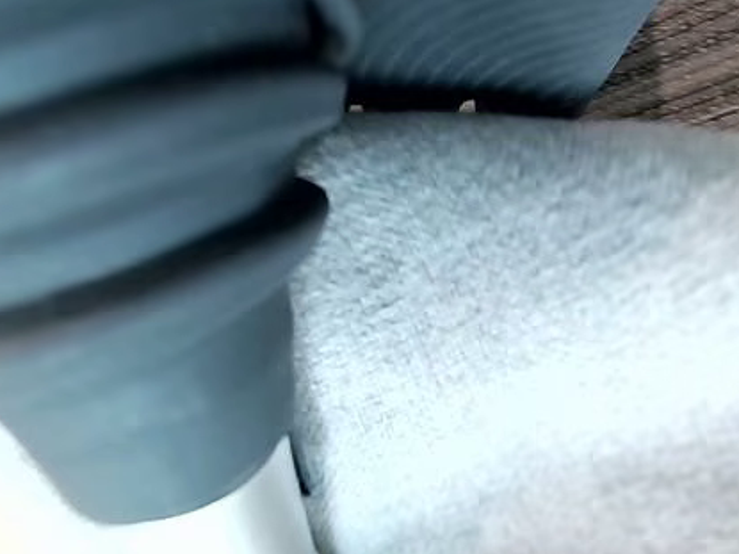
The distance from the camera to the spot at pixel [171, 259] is 5.8 centimeters.
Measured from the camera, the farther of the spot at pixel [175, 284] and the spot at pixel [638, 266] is the spot at pixel [638, 266].
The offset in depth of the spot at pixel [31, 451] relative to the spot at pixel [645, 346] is -3.2 centimeters.
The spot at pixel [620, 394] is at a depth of 9.1 centimeters.
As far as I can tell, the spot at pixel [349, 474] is 8.4 centimeters from the camera.
